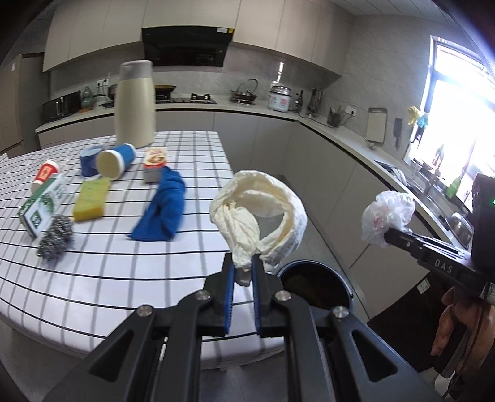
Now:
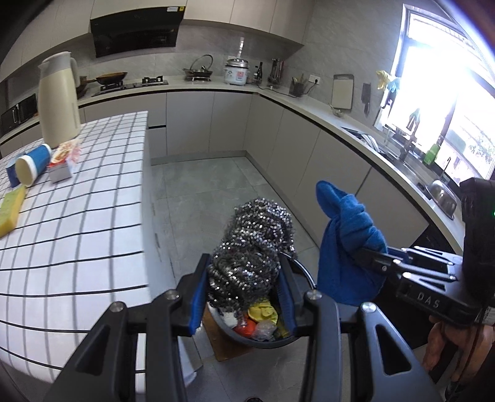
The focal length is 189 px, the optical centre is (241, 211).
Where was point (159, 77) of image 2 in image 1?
[207, 96]
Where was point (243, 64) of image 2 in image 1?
[286, 92]
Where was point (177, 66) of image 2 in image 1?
[223, 87]
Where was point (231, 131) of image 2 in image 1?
[271, 155]
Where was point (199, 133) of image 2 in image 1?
[242, 154]
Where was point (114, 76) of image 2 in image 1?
[163, 88]
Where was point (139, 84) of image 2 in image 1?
[188, 100]
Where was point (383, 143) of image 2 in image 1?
[410, 176]
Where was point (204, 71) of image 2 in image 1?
[249, 95]
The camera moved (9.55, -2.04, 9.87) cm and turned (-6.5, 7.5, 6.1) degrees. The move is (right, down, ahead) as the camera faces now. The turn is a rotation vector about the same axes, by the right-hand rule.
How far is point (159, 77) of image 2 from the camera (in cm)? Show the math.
In image 1: (207, 96)
Lens distortion: too large to triangulate
Estimated depth ≈ 136.8 cm
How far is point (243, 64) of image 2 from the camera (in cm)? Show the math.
In image 1: (286, 92)
Lens distortion: too large to triangulate
Estimated depth ≈ 139.9 cm
